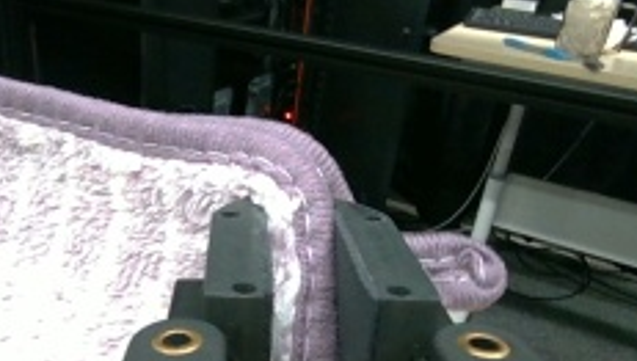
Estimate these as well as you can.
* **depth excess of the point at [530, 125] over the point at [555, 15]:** 0.33m
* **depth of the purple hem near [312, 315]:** 0.10m
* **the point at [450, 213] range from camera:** 1.99m
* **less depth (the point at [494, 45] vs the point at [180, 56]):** The point at [494, 45]
